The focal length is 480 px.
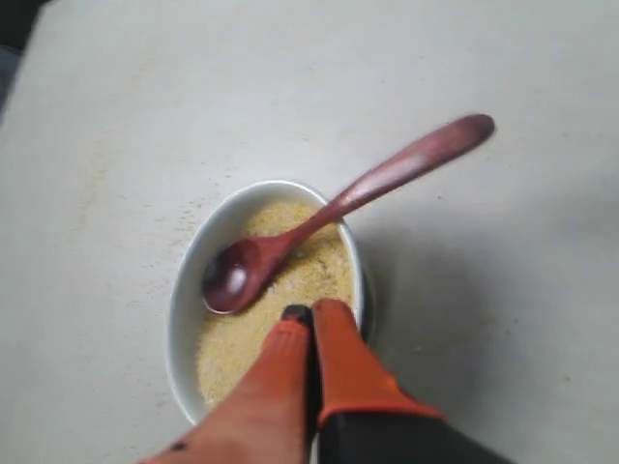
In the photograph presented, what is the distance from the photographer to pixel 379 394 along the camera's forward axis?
7.6 cm

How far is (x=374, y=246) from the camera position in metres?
0.257

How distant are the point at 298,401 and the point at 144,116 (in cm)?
43.5

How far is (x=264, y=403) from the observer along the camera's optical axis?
0.246 feet

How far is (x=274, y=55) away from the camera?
1.172 feet

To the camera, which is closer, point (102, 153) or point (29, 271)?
point (102, 153)

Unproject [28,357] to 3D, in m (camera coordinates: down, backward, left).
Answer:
(0.148, -0.489, 0.284)

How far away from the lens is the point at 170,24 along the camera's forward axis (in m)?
0.479

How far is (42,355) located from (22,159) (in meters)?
0.306

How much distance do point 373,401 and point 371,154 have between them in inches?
8.30

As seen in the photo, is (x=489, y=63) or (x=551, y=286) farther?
(x=489, y=63)

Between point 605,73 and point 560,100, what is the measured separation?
0.019 m

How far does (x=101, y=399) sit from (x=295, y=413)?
1.229 ft

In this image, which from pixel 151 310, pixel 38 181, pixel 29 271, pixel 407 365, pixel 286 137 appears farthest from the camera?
pixel 38 181

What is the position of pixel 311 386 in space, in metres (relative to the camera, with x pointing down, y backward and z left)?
(0.037, -0.101, -0.001)

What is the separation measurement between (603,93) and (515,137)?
38mm

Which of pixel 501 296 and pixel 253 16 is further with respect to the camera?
pixel 253 16

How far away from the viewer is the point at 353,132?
287 mm

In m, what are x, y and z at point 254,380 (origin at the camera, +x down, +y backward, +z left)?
(0.029, -0.082, 0.009)

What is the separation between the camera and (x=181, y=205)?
1.259ft

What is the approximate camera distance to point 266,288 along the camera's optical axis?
0.240m

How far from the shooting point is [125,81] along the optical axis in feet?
1.675

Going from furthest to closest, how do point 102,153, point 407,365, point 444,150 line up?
point 102,153 → point 407,365 → point 444,150
